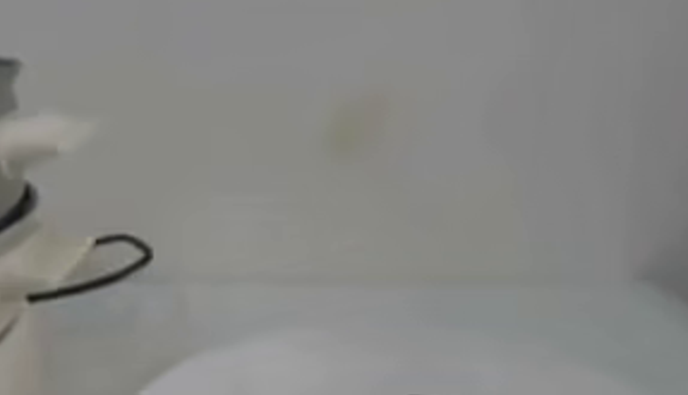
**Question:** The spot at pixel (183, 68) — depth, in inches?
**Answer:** 26.4 inches

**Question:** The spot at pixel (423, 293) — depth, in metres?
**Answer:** 0.699 metres

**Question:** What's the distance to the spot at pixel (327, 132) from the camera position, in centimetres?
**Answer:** 69.9 centimetres

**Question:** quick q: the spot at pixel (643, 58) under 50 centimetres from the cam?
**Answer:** No

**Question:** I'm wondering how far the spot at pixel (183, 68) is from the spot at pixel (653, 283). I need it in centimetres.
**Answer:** 45.6 centimetres

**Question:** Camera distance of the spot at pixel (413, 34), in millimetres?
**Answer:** 690 millimetres

